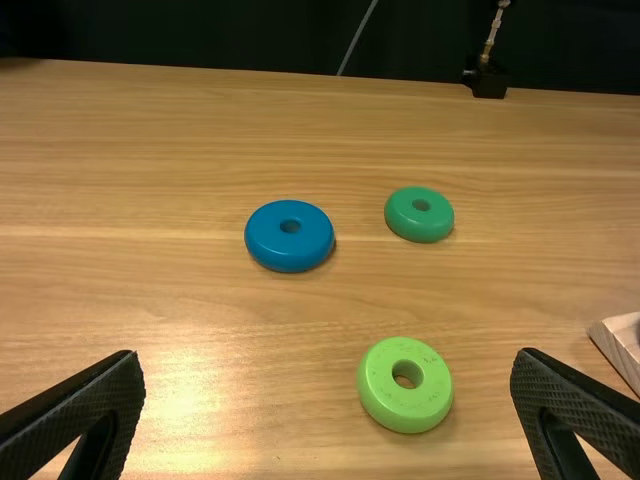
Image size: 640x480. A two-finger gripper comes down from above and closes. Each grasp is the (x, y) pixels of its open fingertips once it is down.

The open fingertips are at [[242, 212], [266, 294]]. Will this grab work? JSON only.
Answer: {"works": false, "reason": "slips"}

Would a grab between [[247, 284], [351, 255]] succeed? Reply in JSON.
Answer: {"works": false, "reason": "slips"}

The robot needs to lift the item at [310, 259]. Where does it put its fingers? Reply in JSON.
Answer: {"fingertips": [[231, 240], [345, 243]]}

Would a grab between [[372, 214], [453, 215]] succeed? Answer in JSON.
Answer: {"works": true}

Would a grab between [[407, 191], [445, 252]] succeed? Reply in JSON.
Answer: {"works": true}

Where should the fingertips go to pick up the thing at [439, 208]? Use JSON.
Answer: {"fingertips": [[372, 206], [464, 233]]}

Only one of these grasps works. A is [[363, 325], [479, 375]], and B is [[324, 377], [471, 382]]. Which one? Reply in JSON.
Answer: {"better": "B", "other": "slips"}

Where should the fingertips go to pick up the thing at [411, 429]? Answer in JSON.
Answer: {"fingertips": [[343, 358], [464, 425]]}

